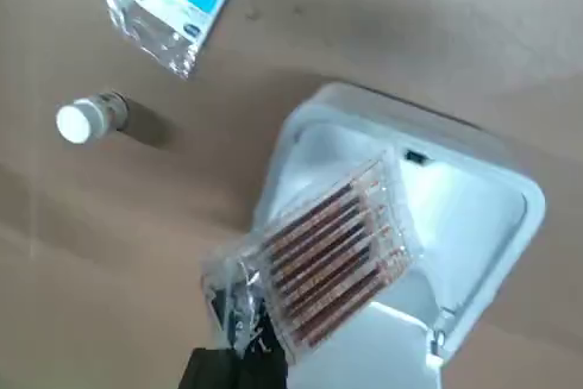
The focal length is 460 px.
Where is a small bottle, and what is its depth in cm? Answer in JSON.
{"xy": [86, 119], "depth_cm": 34.9}
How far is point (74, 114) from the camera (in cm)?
34.9
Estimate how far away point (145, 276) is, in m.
0.48
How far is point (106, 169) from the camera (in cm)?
43.8
